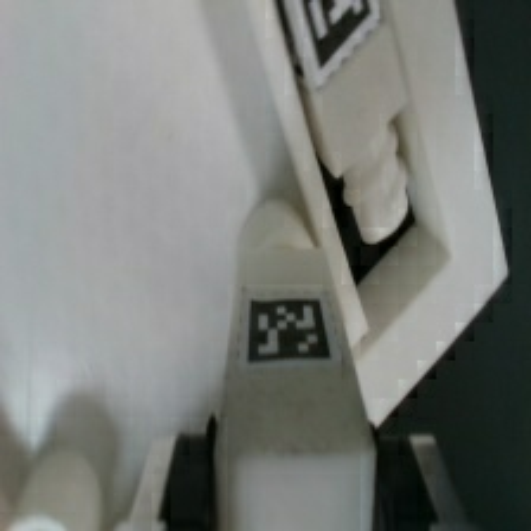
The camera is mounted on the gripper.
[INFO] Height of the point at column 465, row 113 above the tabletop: 0.025 m.
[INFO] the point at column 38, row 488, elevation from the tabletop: 0.015 m.
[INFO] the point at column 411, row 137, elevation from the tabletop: 0.019 m.
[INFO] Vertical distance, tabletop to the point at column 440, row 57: 0.025 m.
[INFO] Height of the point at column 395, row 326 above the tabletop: 0.022 m.
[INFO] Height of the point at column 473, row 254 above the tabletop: 0.024 m.
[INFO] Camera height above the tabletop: 0.149 m.
